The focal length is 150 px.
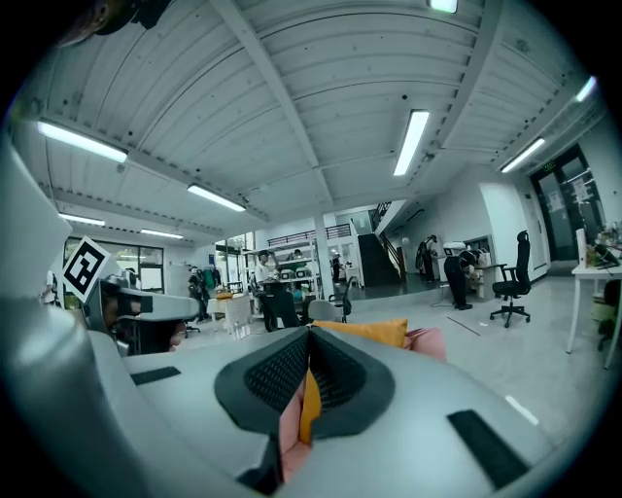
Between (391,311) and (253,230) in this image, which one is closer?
(391,311)

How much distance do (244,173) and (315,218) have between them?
2023 mm

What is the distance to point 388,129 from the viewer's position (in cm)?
152.0

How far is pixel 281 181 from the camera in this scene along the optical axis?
255.5cm

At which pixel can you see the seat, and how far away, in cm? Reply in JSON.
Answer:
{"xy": [428, 341], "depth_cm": 39.8}

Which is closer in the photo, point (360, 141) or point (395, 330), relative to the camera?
point (395, 330)

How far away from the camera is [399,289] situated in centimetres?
364.9

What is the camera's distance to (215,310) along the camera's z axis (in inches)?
107.08

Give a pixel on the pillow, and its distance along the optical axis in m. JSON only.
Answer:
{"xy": [374, 332], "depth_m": 0.476}

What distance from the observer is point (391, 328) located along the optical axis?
0.46 m

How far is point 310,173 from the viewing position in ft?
8.05

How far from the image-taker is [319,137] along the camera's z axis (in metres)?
1.67

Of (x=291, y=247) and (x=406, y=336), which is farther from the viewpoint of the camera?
(x=291, y=247)

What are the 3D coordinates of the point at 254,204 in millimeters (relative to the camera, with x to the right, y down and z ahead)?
(-1379, -1177, 3293)

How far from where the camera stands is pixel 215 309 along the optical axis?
2723 mm

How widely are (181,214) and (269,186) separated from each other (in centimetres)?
262.7

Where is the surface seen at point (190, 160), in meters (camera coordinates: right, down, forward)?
(-1.745, -1.347, 1.529)

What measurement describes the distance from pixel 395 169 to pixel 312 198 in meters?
2.00

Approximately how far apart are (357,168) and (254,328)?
391.0cm
